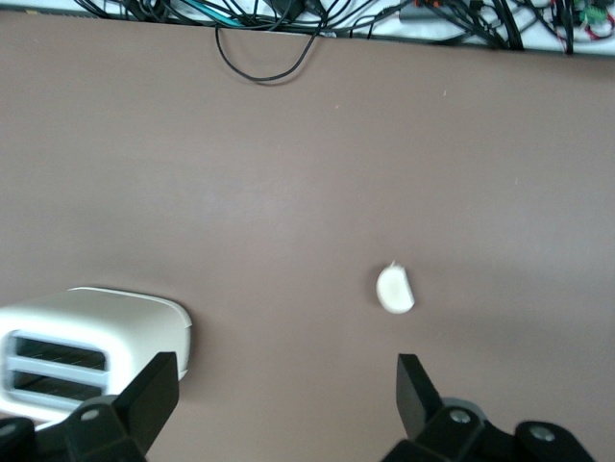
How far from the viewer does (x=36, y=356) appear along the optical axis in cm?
46.5

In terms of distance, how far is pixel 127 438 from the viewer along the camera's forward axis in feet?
0.29

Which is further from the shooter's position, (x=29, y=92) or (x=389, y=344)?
(x=29, y=92)

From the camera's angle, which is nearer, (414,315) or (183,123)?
(414,315)

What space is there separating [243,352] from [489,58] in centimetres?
56.7

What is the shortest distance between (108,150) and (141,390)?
0.59 m

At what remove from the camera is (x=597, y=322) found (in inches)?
20.20

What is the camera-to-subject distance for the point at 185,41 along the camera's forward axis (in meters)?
0.58

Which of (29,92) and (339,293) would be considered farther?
(29,92)

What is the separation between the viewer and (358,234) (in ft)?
1.82

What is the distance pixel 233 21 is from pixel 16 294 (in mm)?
576

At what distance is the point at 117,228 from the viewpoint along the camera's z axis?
1.978 ft

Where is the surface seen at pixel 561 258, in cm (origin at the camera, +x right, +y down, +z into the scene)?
(35.2, 3.3, 51.8)

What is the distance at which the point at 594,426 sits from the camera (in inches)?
20.30

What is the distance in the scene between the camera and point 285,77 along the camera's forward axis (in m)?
0.56

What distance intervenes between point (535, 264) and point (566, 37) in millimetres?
313

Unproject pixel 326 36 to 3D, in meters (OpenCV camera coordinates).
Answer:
(0.024, -0.299, 0.556)

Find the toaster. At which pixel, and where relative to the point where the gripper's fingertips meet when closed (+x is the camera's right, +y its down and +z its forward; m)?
(91, 351), offset (-0.268, 0.086, 0.305)
